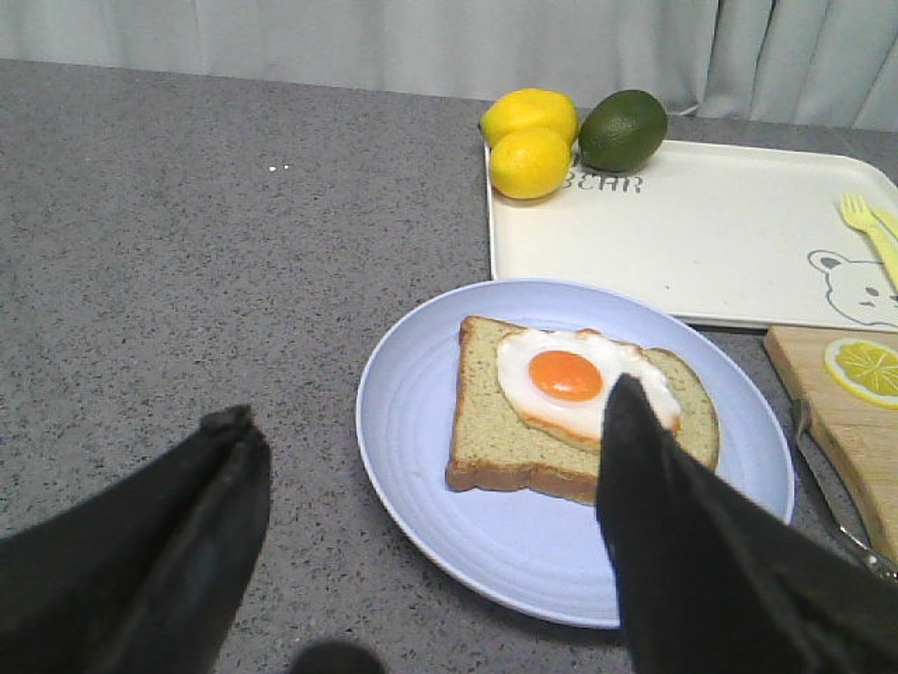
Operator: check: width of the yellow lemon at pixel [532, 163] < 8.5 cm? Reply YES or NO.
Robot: YES
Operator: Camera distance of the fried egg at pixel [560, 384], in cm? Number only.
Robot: 37.1
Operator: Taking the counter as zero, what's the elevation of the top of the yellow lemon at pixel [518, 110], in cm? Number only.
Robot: 6.2
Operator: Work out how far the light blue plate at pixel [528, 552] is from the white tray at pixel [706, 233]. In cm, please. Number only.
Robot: 34.0
